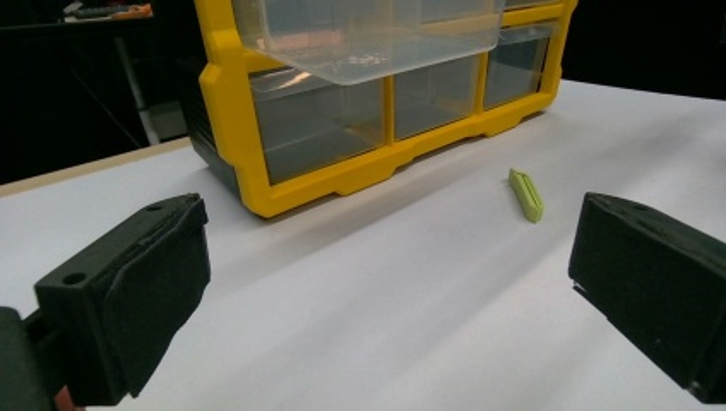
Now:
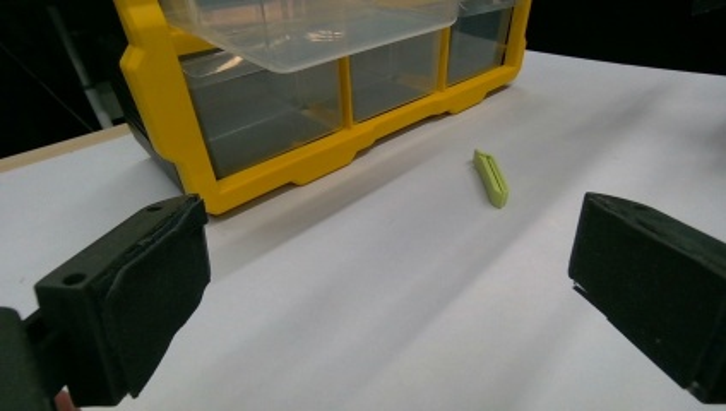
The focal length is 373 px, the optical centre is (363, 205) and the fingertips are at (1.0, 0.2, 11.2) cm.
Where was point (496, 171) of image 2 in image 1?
[532, 188]
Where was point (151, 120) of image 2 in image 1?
[220, 128]
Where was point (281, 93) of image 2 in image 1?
[327, 113]
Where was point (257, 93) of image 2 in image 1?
[307, 112]
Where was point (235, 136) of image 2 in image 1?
[286, 148]
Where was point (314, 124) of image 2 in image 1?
[357, 140]
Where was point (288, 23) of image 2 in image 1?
[347, 46]
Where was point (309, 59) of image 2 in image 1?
[368, 74]
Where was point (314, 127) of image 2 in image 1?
[357, 143]
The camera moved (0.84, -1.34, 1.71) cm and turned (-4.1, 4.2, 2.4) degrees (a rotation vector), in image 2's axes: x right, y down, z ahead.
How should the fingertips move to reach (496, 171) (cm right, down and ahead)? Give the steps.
Match in image 1: (532, 188)
Lens distortion: small
Corrected for the turn = (532, 188) rotated by (4.1, -4.2, -2.4) degrees = (500, 156)
Parallax in y = 156 - 171 = -15 px
Pixels from centre = 156 - 205 = -49 px
Depth = (focal length * move down - pixels from centre * move ahead) / parallax = (373 * (-1.34) - (-49) * 1.71) / (-15) = (-499.82 - (-83.79)) / (-15) = -416.03 / (-15) = 27.7 cm
Right of the camera = (x - centre x) * depth / focal length = (496 - 363) * 27.7 / 373 = 9.9 cm
Down from the camera = (y - centre y) * depth / focal length = (171 - 205) * 27.7 / 373 = -2.5 cm
From the fingertips = (right, down, depth) - fingertips = (9.9, -2.5, 27.7) - (1.0, 0.2, 11.2) = (8.9, -2.7, 16.5) cm
Between the fingers? no
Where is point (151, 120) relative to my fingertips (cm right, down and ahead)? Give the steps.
Match in image 1: (220, 128)
Lens distortion: small
Corrected for the turn = (220, 128) rotated by (4.1, -4.2, -2.4) degrees = (181, 104)
Parallax in x = 181 - 151 = 30 px
Pixels from centre = 181 - 363 = -182 px
Depth = (focal length * move right - pixels from centre * move ahead) / parallax = (373 * 0.84 - (-182) * 1.71) / 30 = (313.32 - (-311.22)) / 30 = 624.54 / 30 = 20.8 cm
Right of the camera = (x - centre x) * depth / focal length = (151 - 363) * 20.8 / 373 = -11.8 cm
Down from the camera = (y - centre y) * depth / focal length = (120 - 205) * 20.8 / 373 = -4.7 cm
From the fingertips = (right, down, depth) - fingertips = (-11.8, -4.7, 20.8) - (1.0, 0.2, 11.2) = (-12.8, -4.9, 9.6) cm
Between the fingers? no
